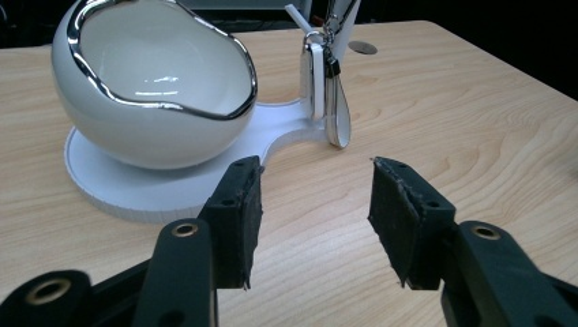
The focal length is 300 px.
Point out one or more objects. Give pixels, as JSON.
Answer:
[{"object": "bowl", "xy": [150, 96]}]

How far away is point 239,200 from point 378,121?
0.981 feet

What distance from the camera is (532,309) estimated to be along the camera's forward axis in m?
0.048

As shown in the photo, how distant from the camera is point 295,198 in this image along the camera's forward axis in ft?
0.825

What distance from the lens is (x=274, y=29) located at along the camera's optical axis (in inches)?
85.05

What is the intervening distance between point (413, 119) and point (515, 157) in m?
0.120

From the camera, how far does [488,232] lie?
6.8 cm

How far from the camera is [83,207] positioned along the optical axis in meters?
0.218

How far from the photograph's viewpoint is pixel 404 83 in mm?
419

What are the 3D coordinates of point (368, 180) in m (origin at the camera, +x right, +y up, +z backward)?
(0.075, -0.016, -0.278)

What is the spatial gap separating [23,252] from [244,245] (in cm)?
19.8

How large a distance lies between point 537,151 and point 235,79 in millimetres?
359

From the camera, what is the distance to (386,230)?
0.301 ft

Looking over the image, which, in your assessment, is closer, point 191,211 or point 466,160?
point 191,211

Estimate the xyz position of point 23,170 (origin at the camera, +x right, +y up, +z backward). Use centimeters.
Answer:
(-21.0, -0.6, -23.2)

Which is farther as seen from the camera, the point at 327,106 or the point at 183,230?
the point at 327,106

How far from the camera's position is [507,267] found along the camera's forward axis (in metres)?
0.056

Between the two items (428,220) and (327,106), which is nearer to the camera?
(428,220)
